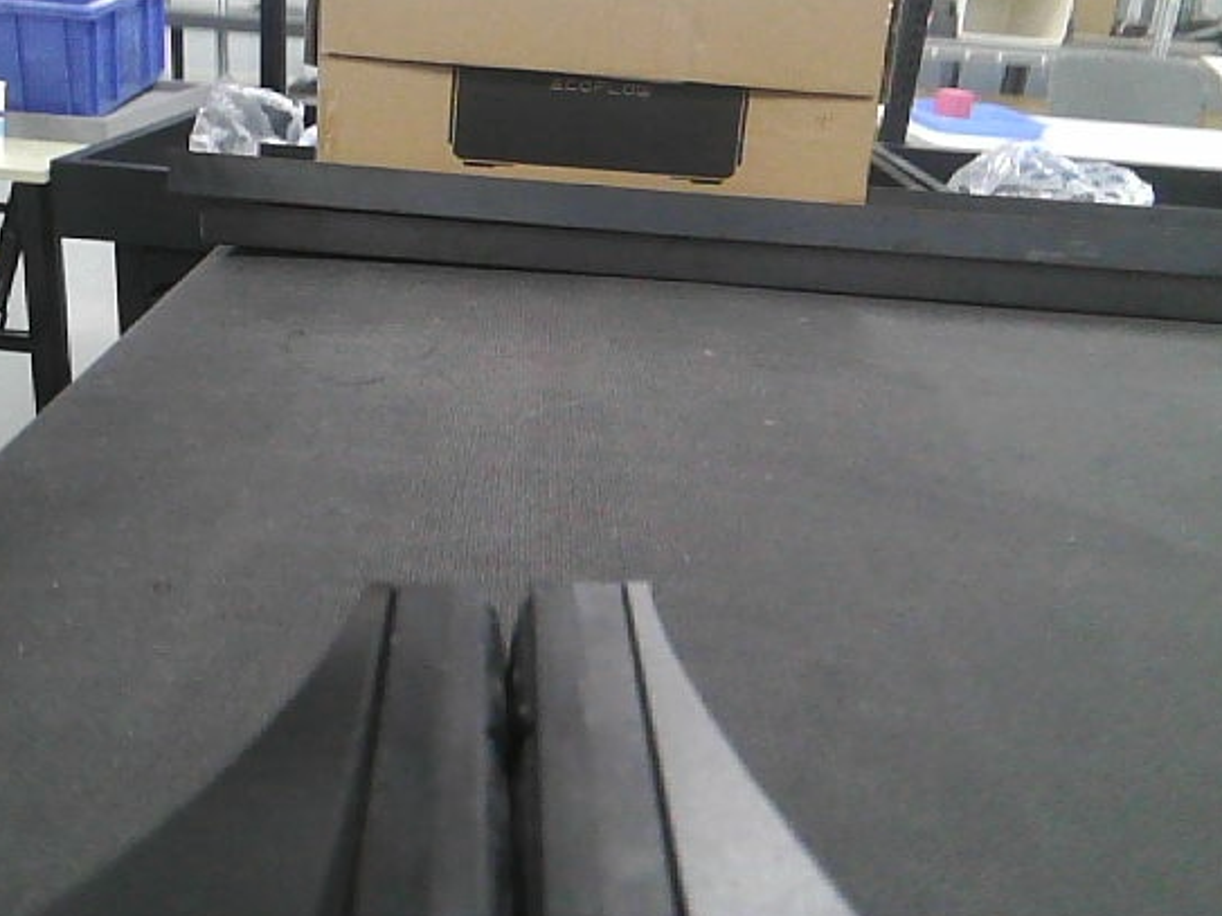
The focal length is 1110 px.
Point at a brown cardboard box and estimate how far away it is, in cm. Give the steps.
Location: (644, 5)
Endpoints: (320, 24), (883, 68)
Size in pixels = sqrt((883 - 320)**2 + (68 - 24)**2) = 565 px
Real size ~ 45.3 cm
Depth = focal length * real size / size in pixels = 1110 * 45.3 / 565 = 89.0 cm
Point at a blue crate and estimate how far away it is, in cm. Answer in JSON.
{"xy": [70, 39], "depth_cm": 129.8}
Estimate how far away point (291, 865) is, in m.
0.07
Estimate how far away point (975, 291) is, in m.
0.90
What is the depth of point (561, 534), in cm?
52.7
